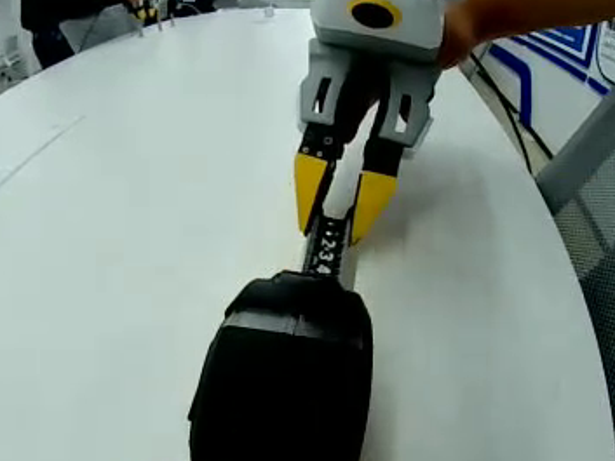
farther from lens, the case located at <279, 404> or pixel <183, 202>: Pixel <183, 202>
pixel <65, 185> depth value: 30.4cm
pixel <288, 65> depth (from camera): 61.1cm
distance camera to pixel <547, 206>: 33.7cm
